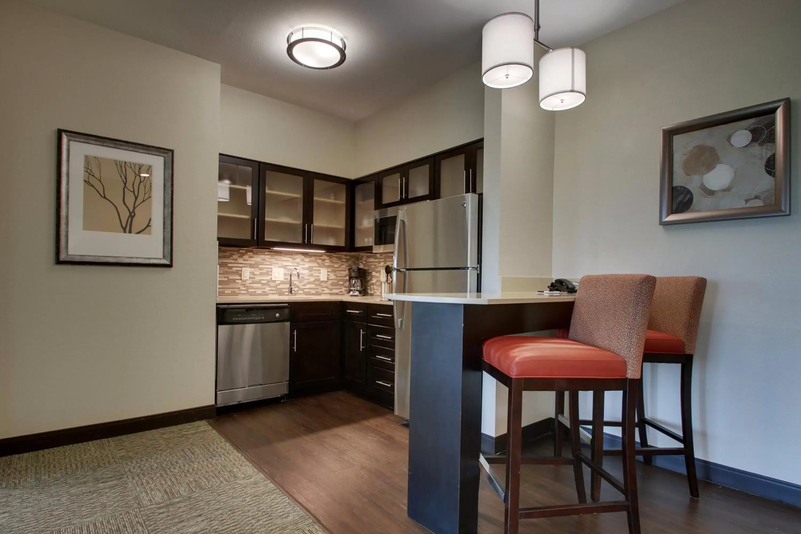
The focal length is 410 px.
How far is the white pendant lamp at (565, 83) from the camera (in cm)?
208.4
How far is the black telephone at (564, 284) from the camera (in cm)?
244.1
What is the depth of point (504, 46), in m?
1.95
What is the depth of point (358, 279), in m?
4.52
